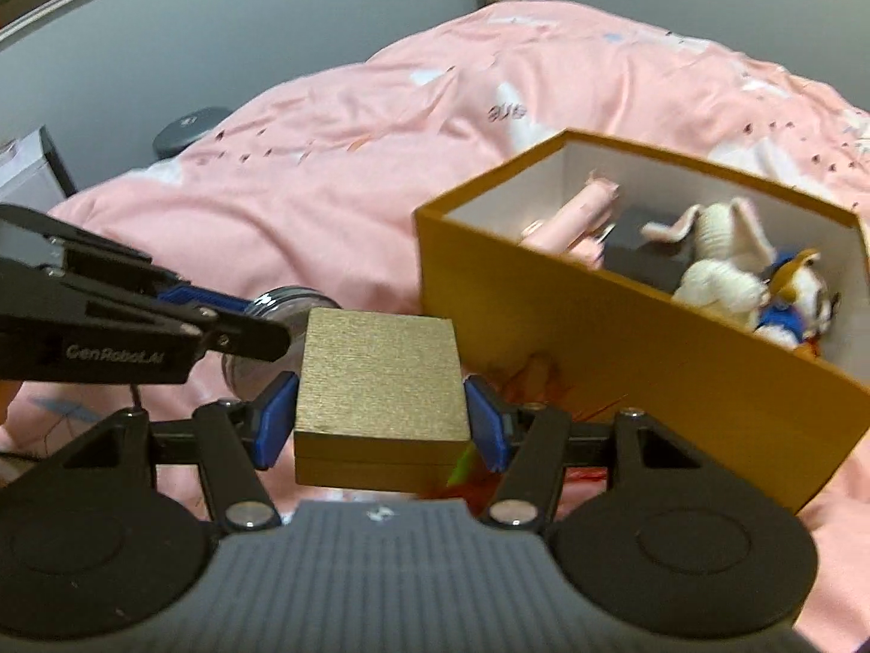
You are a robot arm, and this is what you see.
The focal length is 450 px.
The physical width of the small gold box comes out to 4.6 centimetres.
